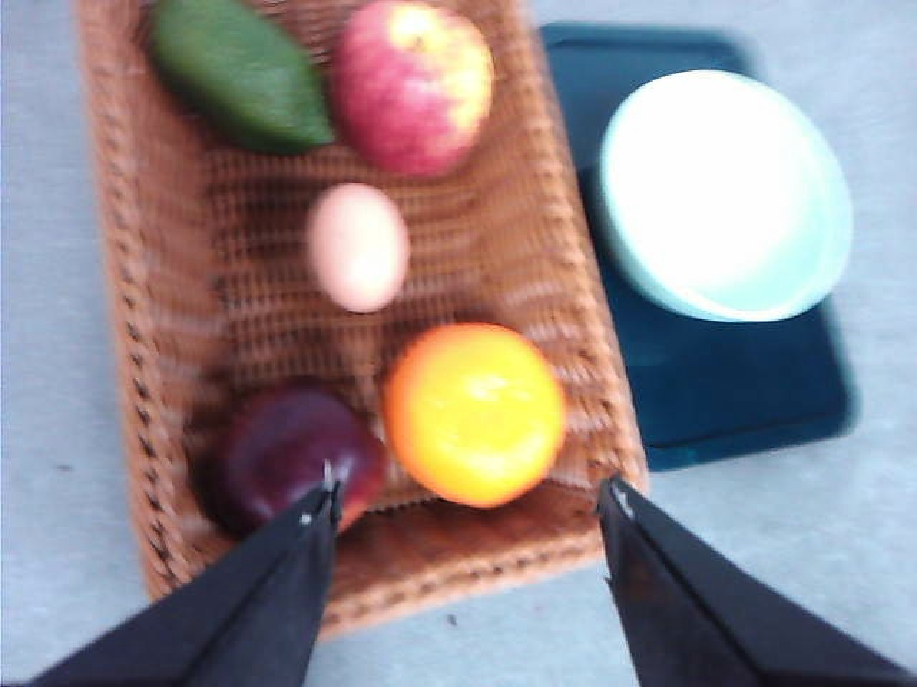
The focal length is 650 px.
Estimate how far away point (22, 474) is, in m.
0.27
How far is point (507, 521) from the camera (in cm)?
28.5
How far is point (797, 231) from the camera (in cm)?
37.3
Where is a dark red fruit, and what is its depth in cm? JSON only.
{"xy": [291, 428], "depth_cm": 24.0}
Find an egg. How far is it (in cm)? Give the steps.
Location: (358, 244)
Edges: (357, 183), (357, 312)
Apparent size = 312 − 183 = 129 px
Physical size ≈ 5.9 cm
Depth = focal length × physical size ÷ apparent size = 650 × 5.9 ÷ 129 = 29.7 cm
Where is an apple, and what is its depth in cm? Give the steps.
Location: (411, 65)
Edges: (332, 72), (489, 103)
Apparent size = √((489 − 332)² + (103 − 72)²) = 160 px
Physical size ≈ 7.2 cm
Depth = focal length × physical size ÷ apparent size = 650 × 7.2 ÷ 160 = 29.2 cm
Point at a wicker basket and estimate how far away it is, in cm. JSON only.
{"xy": [221, 315], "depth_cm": 29.7}
